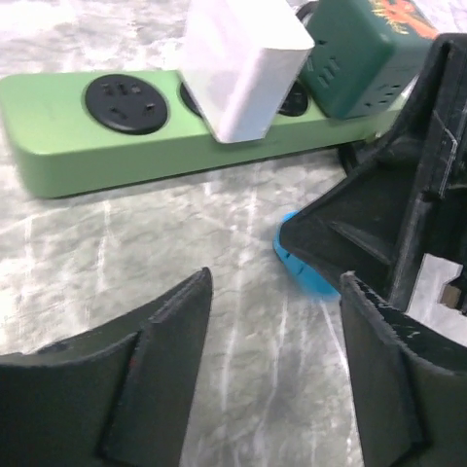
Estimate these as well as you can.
If the wrist camera rolled 180 degrees about its lens axis, on which side of the blue plug at pixel <312, 282> would the green power strip at pixel <68, 155> appear, right or left?

right

If the camera image were mistakenly flipped horizontally, would the green power strip at pixel <68, 155> appear to the left or right of the gripper?

right

With a gradient filter shading the lower part of the frame, which of the green power strip at pixel <68, 155> or the blue plug at pixel <312, 282> receives heavier shading?

the blue plug

